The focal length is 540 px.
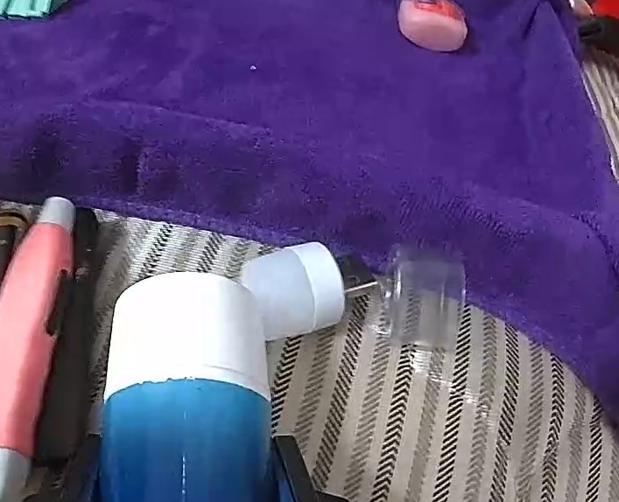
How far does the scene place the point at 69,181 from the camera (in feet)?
0.521

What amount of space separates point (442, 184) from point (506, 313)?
4.7cm

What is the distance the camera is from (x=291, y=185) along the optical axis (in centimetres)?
14.5

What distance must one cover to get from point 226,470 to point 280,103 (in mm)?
152

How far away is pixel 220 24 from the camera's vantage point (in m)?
0.246

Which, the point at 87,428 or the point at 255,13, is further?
the point at 255,13

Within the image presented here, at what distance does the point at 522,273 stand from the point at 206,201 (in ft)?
0.308

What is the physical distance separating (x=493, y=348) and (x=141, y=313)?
10.2 centimetres

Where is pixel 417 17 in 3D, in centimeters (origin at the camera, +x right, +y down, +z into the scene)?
(5.6, -11.2, 24.0)

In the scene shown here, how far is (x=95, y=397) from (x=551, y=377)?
5.14 inches

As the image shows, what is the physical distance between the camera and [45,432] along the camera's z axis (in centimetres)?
11.1

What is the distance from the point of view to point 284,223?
6.16 inches

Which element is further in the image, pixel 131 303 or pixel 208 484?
pixel 131 303

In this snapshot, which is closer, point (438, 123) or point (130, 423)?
point (130, 423)

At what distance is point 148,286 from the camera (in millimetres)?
111

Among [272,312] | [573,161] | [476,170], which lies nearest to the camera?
[272,312]

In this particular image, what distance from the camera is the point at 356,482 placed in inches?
4.89

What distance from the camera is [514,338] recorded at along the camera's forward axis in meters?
0.155

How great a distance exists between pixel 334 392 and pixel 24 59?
8.28 inches

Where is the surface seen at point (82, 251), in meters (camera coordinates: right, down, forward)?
(-0.065, -0.001, 0.146)

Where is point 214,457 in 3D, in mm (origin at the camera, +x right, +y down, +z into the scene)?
(-16, 37, 89)

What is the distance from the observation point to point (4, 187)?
0.163 meters

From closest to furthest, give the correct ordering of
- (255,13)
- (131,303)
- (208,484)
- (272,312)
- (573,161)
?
(208,484)
(131,303)
(272,312)
(573,161)
(255,13)
